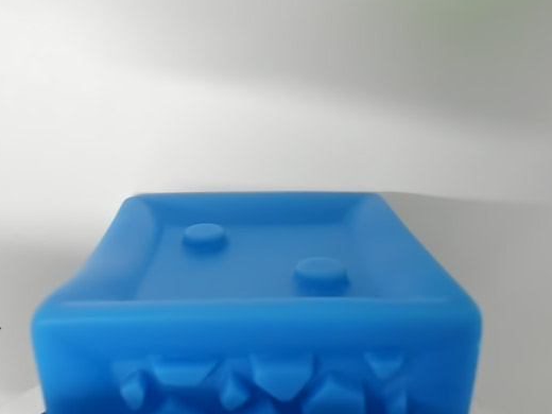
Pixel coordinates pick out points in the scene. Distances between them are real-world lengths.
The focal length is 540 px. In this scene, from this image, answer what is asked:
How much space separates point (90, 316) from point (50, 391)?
0.012 m

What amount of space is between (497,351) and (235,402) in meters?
0.075

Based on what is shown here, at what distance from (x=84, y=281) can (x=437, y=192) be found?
71 millimetres

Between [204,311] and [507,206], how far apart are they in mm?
73

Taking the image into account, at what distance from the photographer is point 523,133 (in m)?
0.107

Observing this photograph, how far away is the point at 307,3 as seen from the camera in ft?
0.327

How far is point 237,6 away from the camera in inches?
3.92

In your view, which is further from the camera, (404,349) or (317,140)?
(317,140)

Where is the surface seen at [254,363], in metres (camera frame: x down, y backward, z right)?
(0.020, -0.068, -0.003)

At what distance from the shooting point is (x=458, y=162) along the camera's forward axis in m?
0.109

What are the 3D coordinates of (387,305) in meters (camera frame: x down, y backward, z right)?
(0.012, -0.068, 0.014)

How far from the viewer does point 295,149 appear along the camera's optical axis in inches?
4.22

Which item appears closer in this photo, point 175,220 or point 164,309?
point 164,309

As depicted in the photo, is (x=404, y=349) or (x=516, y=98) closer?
(x=404, y=349)

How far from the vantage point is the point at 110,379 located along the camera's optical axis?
0.068 metres

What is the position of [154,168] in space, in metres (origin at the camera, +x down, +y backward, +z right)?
(-0.008, -0.108, -0.024)

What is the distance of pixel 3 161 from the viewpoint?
0.350 ft

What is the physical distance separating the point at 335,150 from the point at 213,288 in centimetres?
4.4

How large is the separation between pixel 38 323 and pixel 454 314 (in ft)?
0.169

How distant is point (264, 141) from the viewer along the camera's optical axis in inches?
4.20

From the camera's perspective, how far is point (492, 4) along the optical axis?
0.329 ft
